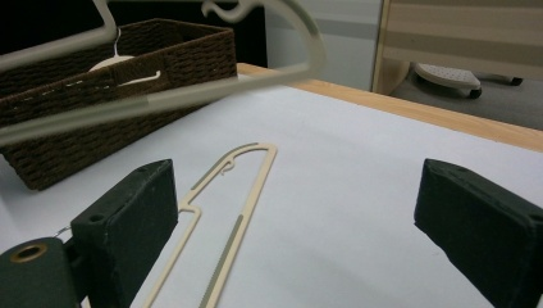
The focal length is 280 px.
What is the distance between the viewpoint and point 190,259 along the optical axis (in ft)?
0.879

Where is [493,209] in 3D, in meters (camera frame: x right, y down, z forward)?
(0.054, 0.014, 0.067)

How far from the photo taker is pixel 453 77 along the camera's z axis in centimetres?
160.5

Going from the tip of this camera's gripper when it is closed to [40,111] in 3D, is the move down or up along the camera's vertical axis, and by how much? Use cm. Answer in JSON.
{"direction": "up", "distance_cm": 5.8}

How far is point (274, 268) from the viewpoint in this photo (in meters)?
0.253

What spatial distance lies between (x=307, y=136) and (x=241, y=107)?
15.5 cm

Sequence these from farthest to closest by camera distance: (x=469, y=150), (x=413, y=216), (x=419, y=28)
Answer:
(x=419, y=28), (x=469, y=150), (x=413, y=216)

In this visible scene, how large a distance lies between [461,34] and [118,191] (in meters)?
1.474

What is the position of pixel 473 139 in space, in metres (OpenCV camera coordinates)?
(0.274, -0.020, 0.374)

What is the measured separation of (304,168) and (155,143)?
0.789 ft

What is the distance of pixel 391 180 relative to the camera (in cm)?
32.8

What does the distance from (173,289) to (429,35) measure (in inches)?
56.44

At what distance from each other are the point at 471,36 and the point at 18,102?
1.462 metres

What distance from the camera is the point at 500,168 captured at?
1.071 ft

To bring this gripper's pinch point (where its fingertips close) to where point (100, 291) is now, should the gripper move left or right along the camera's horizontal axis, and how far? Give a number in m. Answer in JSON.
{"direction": "left", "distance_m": 0.047}

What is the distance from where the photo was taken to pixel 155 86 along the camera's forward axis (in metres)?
0.433

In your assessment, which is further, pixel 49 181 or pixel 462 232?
pixel 49 181

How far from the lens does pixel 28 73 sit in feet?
1.724

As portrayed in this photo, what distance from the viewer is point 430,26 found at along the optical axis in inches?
48.12

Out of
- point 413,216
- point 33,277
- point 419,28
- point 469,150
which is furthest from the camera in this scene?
point 419,28

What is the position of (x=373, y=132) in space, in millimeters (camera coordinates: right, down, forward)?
(150, -31, 409)

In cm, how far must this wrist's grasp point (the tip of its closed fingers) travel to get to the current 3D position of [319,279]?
16.9

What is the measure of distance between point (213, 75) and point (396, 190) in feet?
1.189

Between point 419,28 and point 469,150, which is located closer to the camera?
point 469,150

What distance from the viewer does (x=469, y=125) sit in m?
0.434

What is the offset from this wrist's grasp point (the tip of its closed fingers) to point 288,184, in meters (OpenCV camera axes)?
(0.013, 0.030, 0.227)

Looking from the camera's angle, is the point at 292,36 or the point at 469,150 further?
the point at 292,36
